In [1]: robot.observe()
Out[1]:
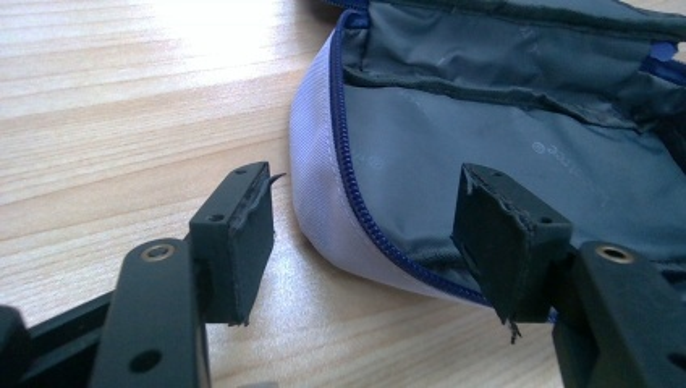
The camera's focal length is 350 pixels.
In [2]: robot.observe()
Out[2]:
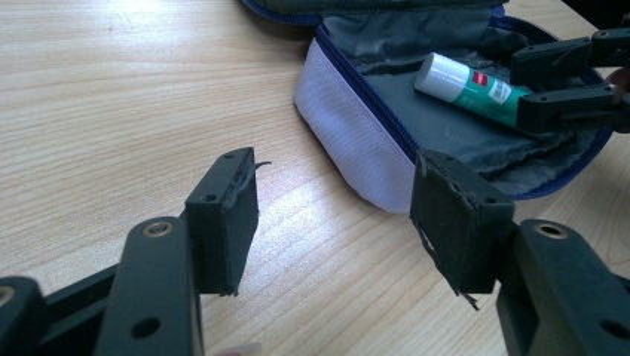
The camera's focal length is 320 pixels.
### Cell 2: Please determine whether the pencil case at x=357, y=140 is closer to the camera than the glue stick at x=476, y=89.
yes

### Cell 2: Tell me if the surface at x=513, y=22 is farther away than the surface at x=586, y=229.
yes

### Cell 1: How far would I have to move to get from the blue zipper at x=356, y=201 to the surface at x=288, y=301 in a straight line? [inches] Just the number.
1.9

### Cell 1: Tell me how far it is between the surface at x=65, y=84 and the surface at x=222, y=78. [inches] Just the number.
2.4

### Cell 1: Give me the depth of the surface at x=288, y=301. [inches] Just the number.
4.8

